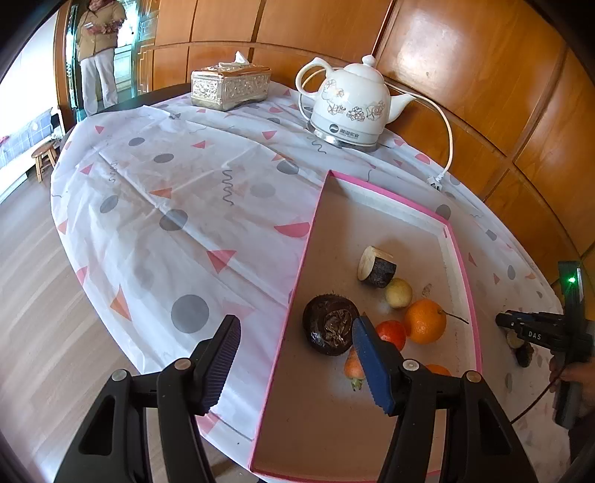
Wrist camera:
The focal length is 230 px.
For the log: distance between the surface at [444, 162] and the surface at [269, 349] (mm)?
Answer: 535 mm
From where this photo was taken, how far away is the surface at [444, 162] (mm)?
Answer: 417 mm
Does the surface at [269, 349] appear deeper in the image than the surface at [465, 261]?
Answer: No
Depth difference? the surface at [302, 217] vs. the surface at [217, 406]. Report lengths in mm.
Answer: 111 mm
Find the depth of the surface at [207, 88]. Report lengths in mm.
Answer: 367 mm
How far into the scene is the surface at [223, 444], counting from the camera (mm)?
Answer: 123 mm
